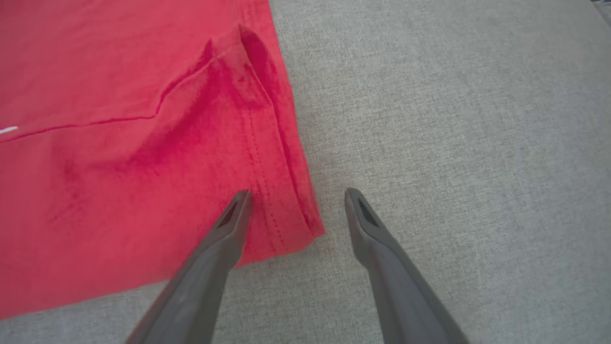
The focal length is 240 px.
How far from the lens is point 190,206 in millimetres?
125

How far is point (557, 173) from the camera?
0.407 ft

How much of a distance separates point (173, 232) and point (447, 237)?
0.464 ft

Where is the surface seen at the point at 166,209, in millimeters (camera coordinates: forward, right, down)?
(124, -75, 11)

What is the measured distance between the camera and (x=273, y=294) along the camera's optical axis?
0.367ft

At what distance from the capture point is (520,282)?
114mm

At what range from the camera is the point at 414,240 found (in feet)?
0.381

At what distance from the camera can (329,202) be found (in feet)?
0.392

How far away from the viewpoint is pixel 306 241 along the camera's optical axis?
117mm

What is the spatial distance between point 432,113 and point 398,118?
0.064 ft

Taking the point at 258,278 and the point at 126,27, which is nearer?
the point at 258,278

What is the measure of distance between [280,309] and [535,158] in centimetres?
15.8

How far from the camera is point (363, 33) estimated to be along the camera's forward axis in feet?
0.461

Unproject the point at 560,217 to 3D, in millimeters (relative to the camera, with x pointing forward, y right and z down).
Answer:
(119, 135, 15)

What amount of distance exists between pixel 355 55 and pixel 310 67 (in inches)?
1.09

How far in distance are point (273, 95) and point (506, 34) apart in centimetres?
15.8

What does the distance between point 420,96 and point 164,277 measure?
170mm

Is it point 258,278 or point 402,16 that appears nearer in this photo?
point 258,278

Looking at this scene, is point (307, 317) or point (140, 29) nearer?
point (307, 317)

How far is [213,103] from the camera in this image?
134 mm

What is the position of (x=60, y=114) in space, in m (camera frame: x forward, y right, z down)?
(0.131, -0.145, -0.044)
